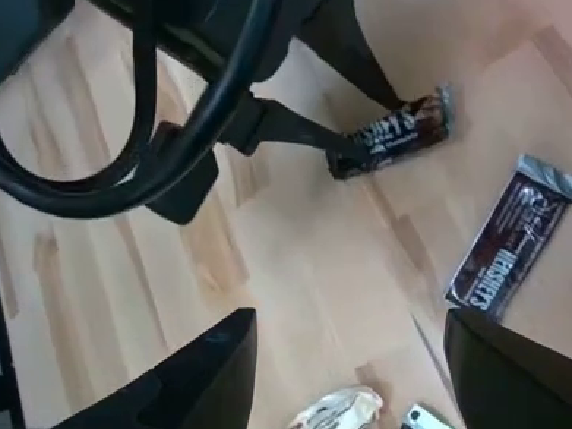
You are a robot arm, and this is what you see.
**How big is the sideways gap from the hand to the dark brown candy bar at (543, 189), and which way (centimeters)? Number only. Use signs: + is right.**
9.5

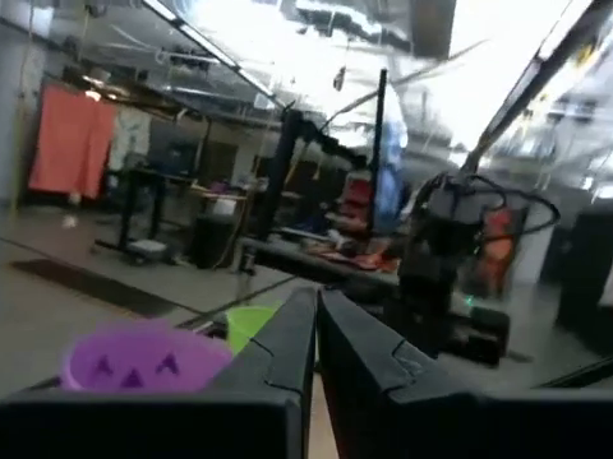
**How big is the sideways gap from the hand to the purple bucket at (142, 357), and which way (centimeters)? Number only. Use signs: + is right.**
-16.5

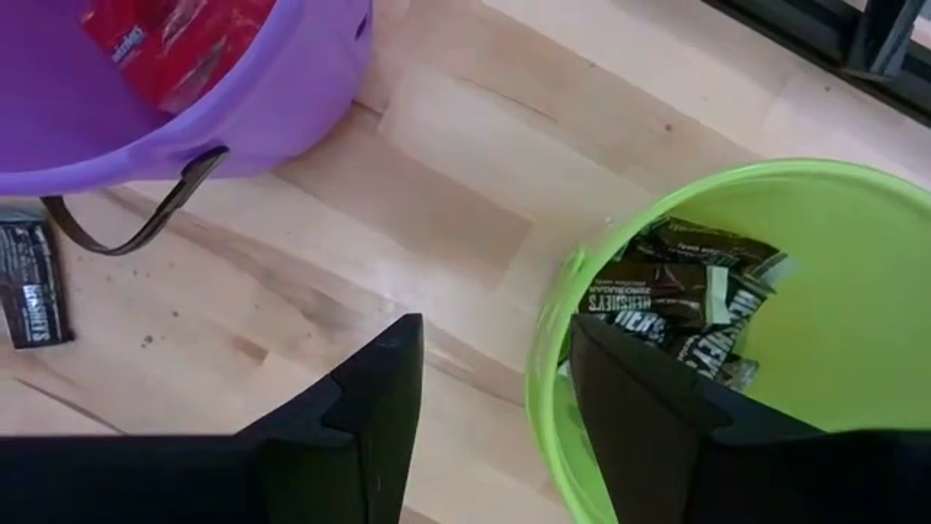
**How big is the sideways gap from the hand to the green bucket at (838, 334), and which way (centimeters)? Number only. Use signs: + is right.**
14.9

